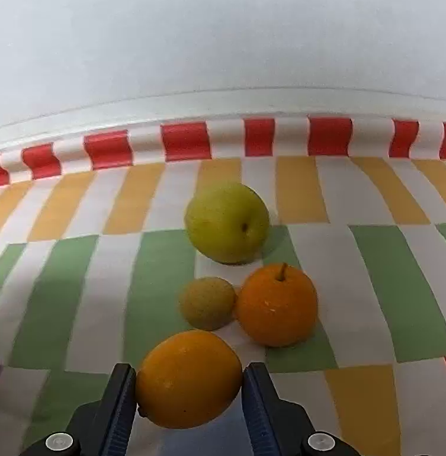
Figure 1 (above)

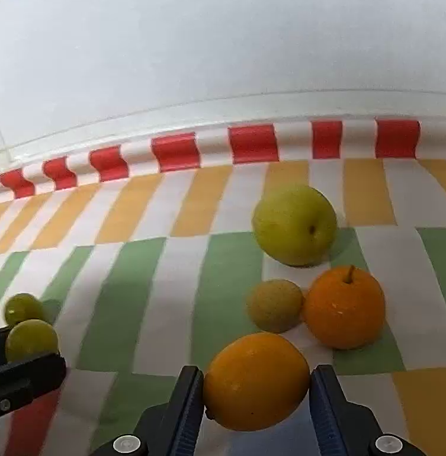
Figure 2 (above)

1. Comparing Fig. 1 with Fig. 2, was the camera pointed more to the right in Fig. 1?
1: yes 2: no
1
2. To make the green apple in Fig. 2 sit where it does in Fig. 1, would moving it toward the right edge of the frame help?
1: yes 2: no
2
